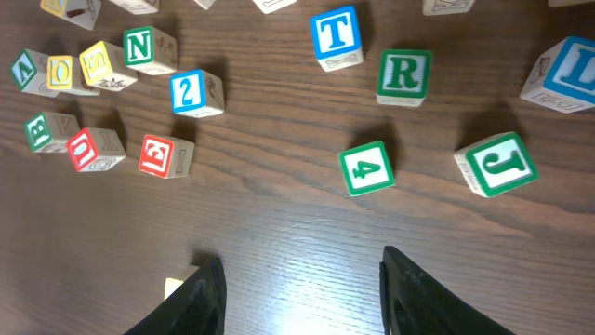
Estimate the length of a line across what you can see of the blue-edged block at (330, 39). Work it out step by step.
True size ≈ 3.1 cm
Edge pixels: (313, 43), (359, 34)
Size in the image = √((359 - 313)² + (43 - 34)²) = 47 px
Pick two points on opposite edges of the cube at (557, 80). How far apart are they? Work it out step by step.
True size ≈ 4.0 cm
Edge pixels: (557, 44), (557, 111)
Size in the image = 111 - 44 = 67 px
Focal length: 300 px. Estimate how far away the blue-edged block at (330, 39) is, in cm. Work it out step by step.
Depth = focal length · true size / size in the image = 300 · 3.1 / 47 = 19.8 cm
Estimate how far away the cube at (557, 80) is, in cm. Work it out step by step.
Depth = focal length · true size / size in the image = 300 · 4.0 / 67 = 17.9 cm
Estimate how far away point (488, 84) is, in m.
0.20
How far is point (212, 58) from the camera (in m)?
0.26
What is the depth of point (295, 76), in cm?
23.8
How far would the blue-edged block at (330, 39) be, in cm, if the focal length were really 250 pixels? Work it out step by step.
Depth = focal length · true size / size in the image = 250 · 3.1 / 47 = 16.5 cm
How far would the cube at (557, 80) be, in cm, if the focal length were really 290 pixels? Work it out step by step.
Depth = focal length · true size / size in the image = 290 · 4.0 / 67 = 17.3 cm
